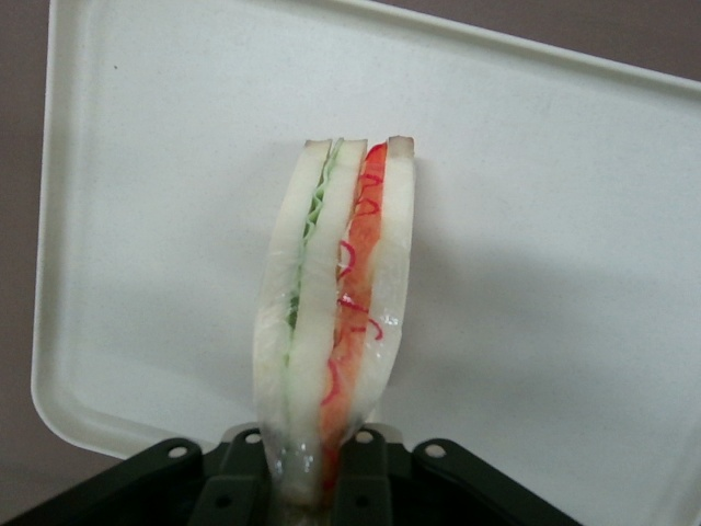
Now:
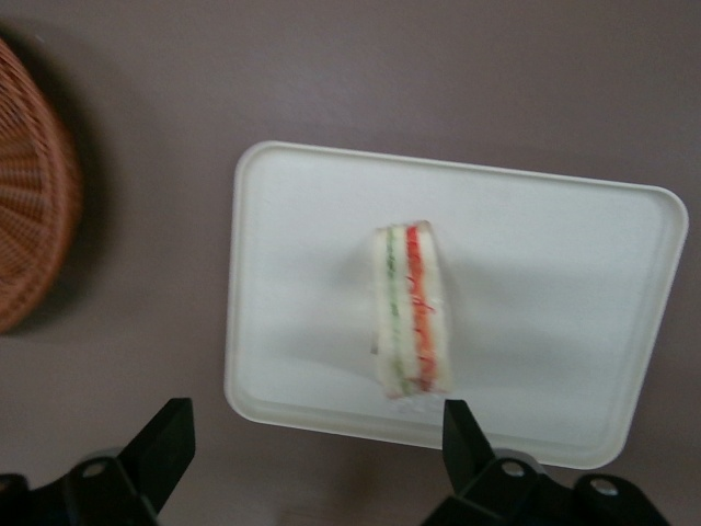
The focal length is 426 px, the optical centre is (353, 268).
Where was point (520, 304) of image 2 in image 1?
[541, 308]
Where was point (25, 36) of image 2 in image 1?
out of view
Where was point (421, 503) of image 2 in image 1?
out of view
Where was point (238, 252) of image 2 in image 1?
[61, 156]
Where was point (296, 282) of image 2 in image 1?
[159, 221]
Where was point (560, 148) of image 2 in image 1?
[665, 21]
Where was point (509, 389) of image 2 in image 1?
[500, 448]
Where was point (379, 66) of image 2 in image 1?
out of view
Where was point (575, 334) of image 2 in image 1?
[626, 372]
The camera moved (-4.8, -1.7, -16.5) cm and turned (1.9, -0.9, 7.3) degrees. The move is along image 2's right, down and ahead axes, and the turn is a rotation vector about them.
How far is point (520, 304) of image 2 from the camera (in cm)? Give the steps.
Same point in image 1: (541, 308)
Lens distortion: small
With the camera's turn undone = (541, 308) rotated by (-1.9, 0.9, -7.3) degrees = (554, 298)
Parallax in x = 554 - 520 = 34 px
Pixels from centre = 554 - 353 = 201 px
Depth = (focal length · move right - pixels from centre · move ahead) / parallax = (426 · (-4.8) - 201 · (-16.5)) / 34 = (-2044.8 - (-3316.5)) / 34 = 1271.7 / 34 = 37.4 cm
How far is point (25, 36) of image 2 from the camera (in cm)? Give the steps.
Same point in image 1: out of view, so can't triangulate
Depth by eye ≈ 36.2 cm
